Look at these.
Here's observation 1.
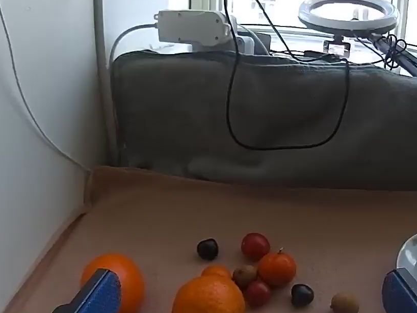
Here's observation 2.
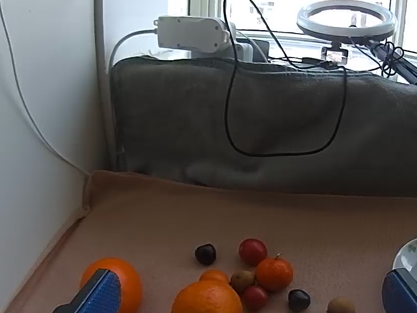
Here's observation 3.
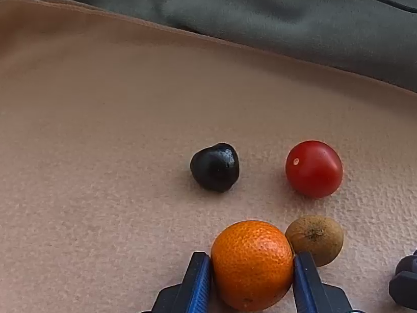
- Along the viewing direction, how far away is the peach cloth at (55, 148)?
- 14.6 centimetres.
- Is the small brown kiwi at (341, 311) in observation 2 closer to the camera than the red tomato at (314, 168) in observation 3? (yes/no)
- No.
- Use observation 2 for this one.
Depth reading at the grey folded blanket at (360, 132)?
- 41.7 centimetres.
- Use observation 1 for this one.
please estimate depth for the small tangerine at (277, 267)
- 31.7 centimetres.
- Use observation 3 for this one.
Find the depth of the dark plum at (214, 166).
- 15.2 centimetres.
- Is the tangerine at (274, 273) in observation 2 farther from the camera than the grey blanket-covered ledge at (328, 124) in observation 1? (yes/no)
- No.
